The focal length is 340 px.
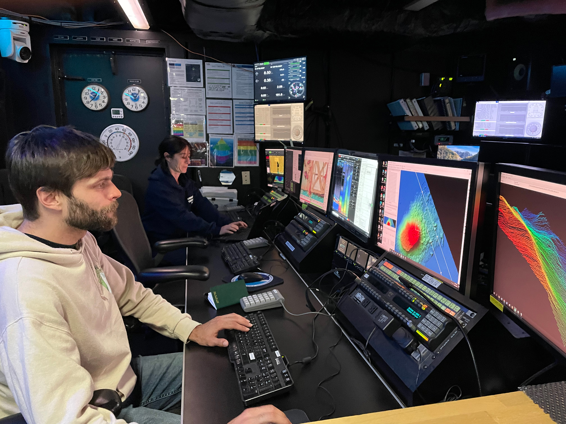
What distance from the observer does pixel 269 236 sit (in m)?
2.38

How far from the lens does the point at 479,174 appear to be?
849 mm

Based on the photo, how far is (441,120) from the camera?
153 inches

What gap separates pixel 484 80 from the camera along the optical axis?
13.8ft

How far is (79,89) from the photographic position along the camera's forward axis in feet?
11.5

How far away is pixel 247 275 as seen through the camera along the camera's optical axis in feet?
5.39

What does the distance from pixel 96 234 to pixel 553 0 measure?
426cm

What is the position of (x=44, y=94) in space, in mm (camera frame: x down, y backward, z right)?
(-1170, -3402, -2358)

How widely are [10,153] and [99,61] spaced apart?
305 centimetres

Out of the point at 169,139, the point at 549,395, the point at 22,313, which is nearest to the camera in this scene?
the point at 549,395

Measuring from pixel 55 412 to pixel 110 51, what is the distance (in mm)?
3654

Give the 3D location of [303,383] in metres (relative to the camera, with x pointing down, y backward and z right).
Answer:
(0.48, -0.97, 0.06)

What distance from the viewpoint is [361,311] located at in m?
1.09

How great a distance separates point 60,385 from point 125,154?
3.26m

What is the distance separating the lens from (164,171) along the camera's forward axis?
2672 millimetres

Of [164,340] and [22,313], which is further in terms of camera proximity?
[164,340]

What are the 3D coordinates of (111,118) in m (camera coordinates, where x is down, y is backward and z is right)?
(-0.98, -3.60, -1.80)

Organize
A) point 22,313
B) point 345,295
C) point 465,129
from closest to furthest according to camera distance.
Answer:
point 22,313, point 345,295, point 465,129

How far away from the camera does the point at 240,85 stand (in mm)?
3732

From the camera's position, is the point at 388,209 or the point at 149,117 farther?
the point at 149,117

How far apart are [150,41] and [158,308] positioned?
3.09 m

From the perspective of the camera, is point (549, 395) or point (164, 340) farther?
point (164, 340)

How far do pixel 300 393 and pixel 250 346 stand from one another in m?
0.23
